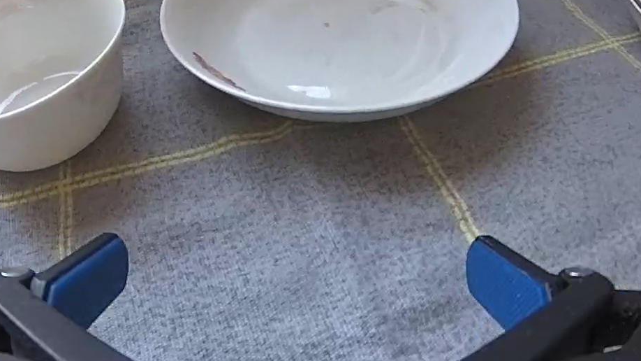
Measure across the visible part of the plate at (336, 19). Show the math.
Actual span ≈ 17.2 cm
Edge pixels: (160, 19), (518, 19)
Span in the image = 518 − 160 = 358 px
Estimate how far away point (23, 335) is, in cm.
7.1
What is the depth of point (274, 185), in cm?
20.8
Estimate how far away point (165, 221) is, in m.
0.19
